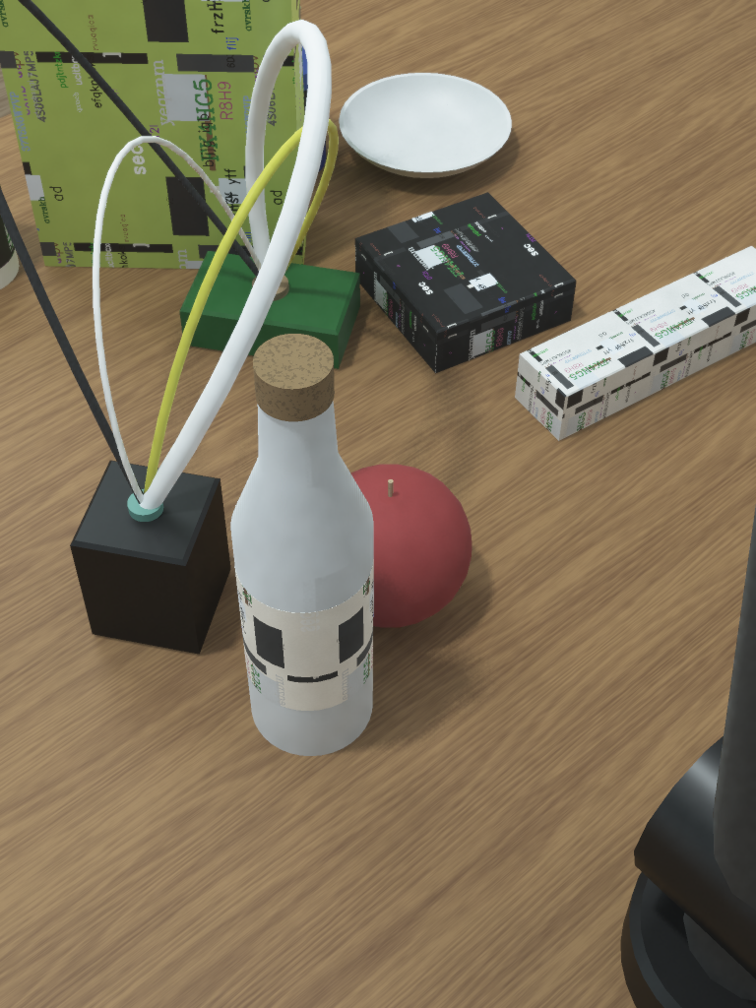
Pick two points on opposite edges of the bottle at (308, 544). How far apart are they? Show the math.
Actual size ≈ 5.8 cm
Edges: (232, 544), (372, 544)
Size in the image = 372 - 232 = 140 px
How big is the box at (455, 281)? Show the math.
Actual size ≈ 10.7 cm
Edges: (382, 310), (543, 248)
Size in the image = √((543 - 382)² + (310 - 248)²) = 173 px
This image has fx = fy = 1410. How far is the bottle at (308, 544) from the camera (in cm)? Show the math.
Distance from the camera = focal length · actual size / size in the image = 1410 · 5.8 / 140 = 58.4 cm
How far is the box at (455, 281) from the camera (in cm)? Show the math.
Distance from the camera = focal length · actual size / size in the image = 1410 · 10.7 / 173 = 87.2 cm
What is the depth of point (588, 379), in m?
0.80
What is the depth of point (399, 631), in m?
0.73
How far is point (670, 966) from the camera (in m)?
0.57
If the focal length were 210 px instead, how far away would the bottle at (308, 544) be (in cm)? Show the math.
Distance from the camera = focal length · actual size / size in the image = 210 · 5.8 / 140 = 8.7 cm
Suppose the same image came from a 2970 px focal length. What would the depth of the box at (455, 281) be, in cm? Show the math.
Distance from the camera = focal length · actual size / size in the image = 2970 · 10.7 / 173 = 183.7 cm
